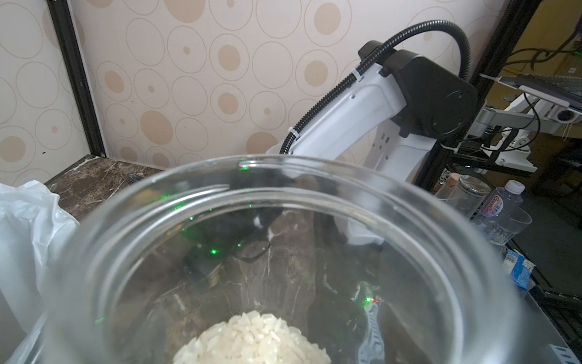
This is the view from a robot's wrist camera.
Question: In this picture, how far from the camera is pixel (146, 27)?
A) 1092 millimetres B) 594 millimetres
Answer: B

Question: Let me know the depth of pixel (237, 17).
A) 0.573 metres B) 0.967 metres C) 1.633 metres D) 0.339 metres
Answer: A

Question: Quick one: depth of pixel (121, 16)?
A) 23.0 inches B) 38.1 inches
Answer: A

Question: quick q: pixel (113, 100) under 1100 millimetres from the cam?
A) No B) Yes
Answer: B

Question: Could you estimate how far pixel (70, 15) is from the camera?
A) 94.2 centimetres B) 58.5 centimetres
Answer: B

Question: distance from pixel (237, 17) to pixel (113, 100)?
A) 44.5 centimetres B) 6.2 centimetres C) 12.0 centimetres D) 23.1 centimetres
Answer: A

